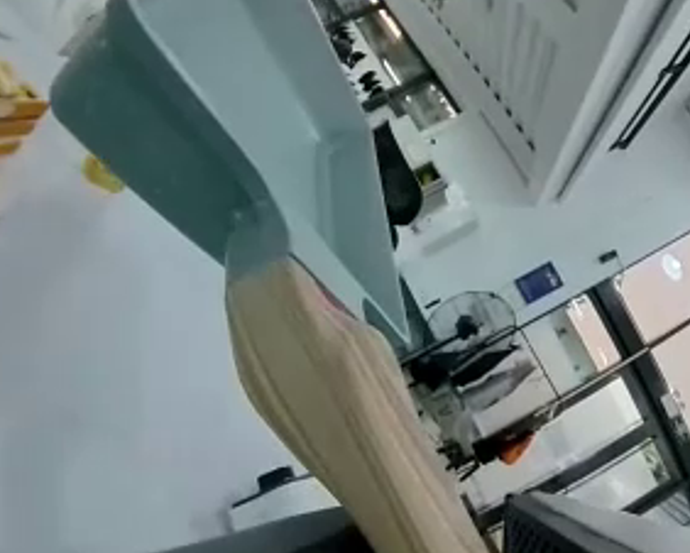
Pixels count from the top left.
What's the range from the camera to the surface at column 588, row 201? Approx. 11.3 feet.
What's the range from the camera to the surface at column 502, row 363? Approx. 11.3 feet.
What's the range from the camera to the surface at column 556, row 392? Approx. 11.1 feet.
What's the range from the camera to the surface at column 566, row 277? Approx. 11.0 feet.
What's the range from the camera to the surface at column 519, row 436? Approx. 10.3 feet.
What's the range from the camera to the surface at column 387, row 86? Approx. 15.6 feet.
